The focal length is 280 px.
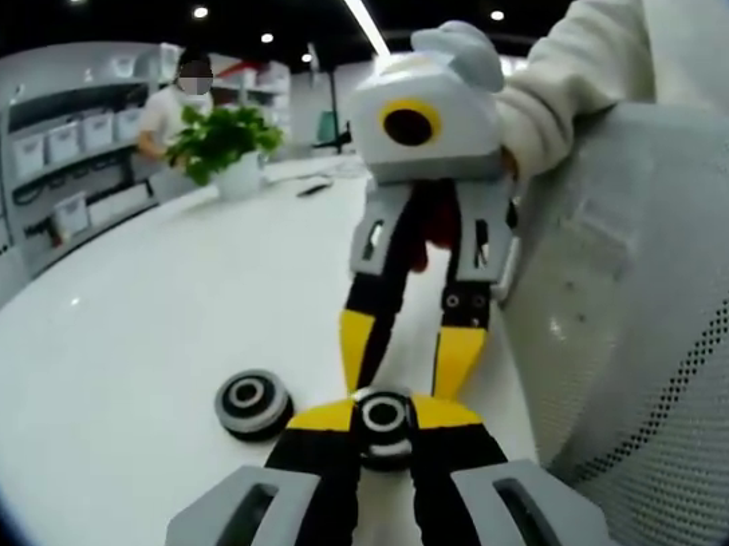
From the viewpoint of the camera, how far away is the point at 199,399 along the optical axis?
14.8 centimetres

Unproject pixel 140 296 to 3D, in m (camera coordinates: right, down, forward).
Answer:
(-0.285, 0.031, 0.279)

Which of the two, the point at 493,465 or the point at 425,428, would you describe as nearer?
the point at 493,465

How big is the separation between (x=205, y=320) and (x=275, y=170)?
121.8 centimetres

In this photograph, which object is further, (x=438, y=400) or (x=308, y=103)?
(x=308, y=103)

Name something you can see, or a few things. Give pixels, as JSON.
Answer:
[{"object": "black rubber ring", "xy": [382, 426]}]

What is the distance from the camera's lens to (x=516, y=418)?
12.2 cm

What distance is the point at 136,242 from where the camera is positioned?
20.55 inches

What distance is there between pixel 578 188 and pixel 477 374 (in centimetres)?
17.4

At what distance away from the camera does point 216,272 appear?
0.317 metres

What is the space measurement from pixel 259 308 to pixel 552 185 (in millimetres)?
293

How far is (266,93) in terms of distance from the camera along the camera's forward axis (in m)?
3.374

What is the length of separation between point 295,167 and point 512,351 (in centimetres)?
131.2

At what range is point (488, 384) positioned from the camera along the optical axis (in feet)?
0.481

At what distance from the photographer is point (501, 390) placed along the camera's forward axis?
141 millimetres

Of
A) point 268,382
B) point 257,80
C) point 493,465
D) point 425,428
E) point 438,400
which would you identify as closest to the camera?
point 493,465

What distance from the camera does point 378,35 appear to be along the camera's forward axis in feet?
10.492

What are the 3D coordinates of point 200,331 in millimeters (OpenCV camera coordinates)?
(-142, 50, 214)
